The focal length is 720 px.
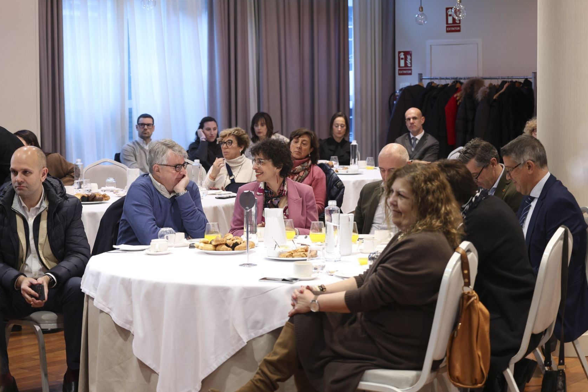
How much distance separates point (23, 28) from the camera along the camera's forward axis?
7.14 m

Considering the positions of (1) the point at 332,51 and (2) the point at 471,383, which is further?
(1) the point at 332,51

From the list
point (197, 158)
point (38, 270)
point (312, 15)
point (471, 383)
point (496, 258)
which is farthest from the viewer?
point (312, 15)

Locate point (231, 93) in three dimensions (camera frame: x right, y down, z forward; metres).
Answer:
(-0.83, -1.35, 9.47)

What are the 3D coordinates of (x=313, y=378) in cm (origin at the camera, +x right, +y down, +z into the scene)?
(7, 67, 263)

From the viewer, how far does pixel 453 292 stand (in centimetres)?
244

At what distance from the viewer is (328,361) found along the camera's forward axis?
8.57 ft

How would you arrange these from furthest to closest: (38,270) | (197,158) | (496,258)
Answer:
1. (197,158)
2. (38,270)
3. (496,258)

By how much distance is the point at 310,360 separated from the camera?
2.64 meters

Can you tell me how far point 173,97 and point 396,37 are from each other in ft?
12.1

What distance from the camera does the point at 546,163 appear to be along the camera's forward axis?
3726mm

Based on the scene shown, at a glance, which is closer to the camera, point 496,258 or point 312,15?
point 496,258

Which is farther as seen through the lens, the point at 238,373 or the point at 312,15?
the point at 312,15

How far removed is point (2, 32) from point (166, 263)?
190 inches

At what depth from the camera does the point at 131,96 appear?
880 centimetres

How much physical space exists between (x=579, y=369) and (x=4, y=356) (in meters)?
3.14

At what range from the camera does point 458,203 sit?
118 inches

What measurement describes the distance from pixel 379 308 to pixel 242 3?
7.54m

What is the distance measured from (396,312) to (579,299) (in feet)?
4.60

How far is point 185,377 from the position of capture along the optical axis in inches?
115

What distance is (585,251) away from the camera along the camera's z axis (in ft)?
11.6

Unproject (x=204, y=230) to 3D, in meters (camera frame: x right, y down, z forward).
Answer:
(-0.52, 0.20, 4.21)

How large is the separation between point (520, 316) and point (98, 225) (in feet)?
11.0
